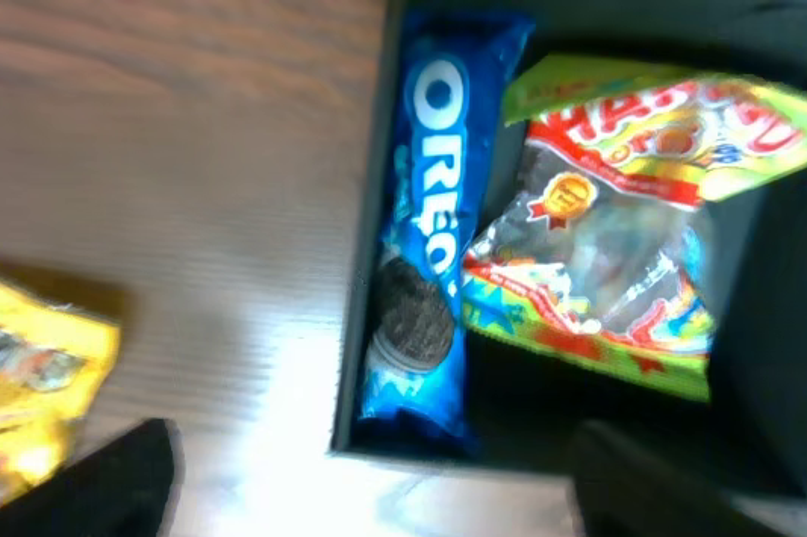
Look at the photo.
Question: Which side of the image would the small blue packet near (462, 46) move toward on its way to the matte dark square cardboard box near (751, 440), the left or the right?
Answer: right

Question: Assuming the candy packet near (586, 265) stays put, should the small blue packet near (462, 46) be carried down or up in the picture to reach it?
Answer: down

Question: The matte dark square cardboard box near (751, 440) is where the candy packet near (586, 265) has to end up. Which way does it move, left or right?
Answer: right

